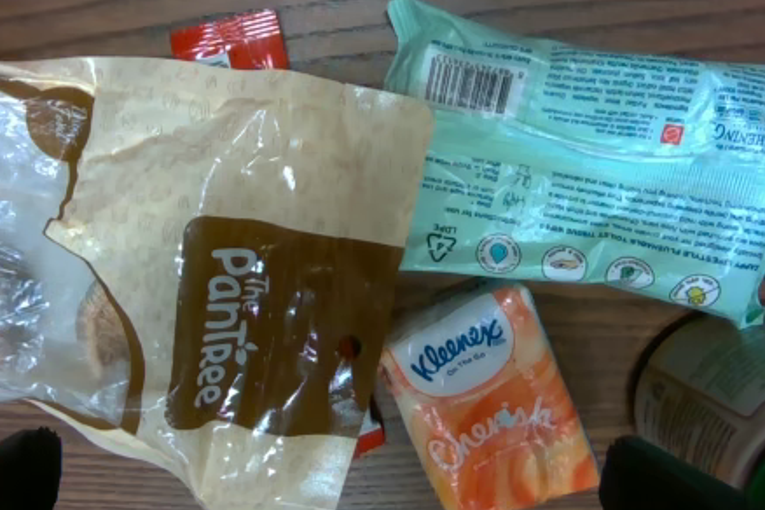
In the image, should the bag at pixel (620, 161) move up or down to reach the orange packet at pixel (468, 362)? down
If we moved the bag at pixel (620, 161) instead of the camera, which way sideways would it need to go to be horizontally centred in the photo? left
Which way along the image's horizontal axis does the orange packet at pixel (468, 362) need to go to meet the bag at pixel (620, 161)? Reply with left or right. right
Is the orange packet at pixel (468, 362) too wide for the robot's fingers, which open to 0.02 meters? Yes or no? yes
